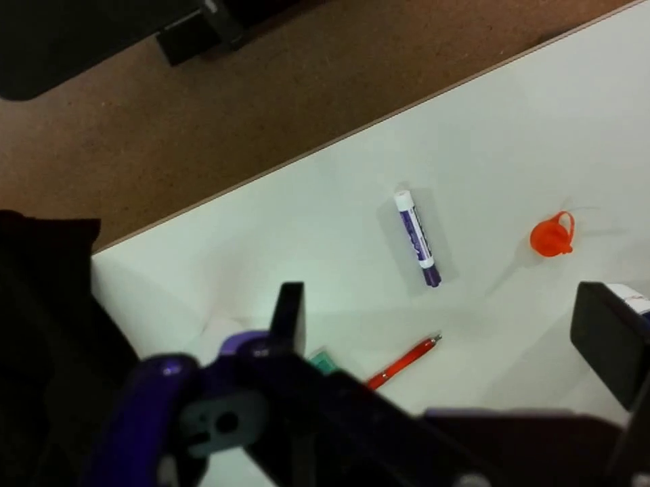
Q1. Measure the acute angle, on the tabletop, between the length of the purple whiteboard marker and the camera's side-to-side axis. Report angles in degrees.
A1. 68

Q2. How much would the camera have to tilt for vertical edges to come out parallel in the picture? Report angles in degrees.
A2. 73

